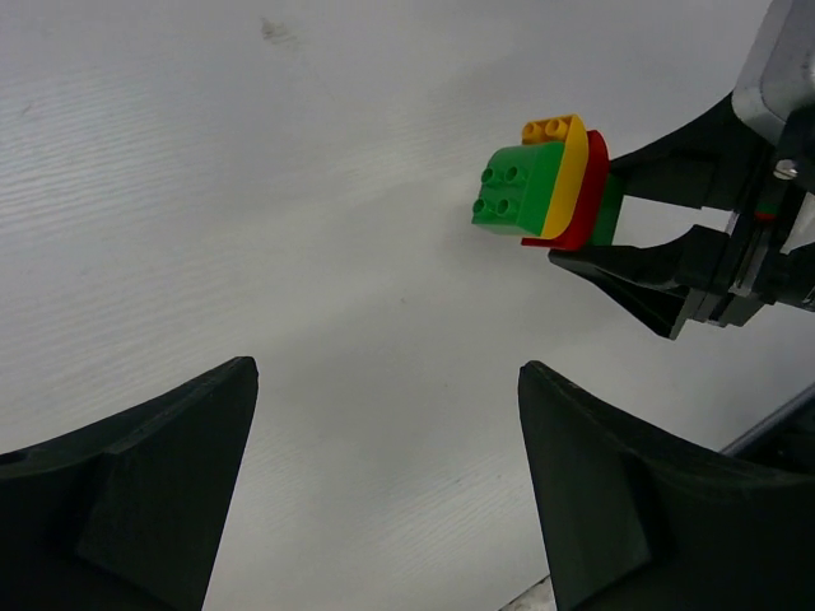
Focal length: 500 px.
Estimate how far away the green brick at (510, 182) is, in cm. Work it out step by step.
True size ≈ 3.7 cm
Edge pixels: (481, 175), (551, 194)
Apparent size = √((551 − 481)² + (194 − 175)²) = 73 px
Distance from the camera = focal length × true size / apparent size = 500 × 3.7 / 73 = 25.3 cm
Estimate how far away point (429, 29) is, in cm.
32.0
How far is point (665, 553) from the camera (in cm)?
6.6
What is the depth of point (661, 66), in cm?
40.3
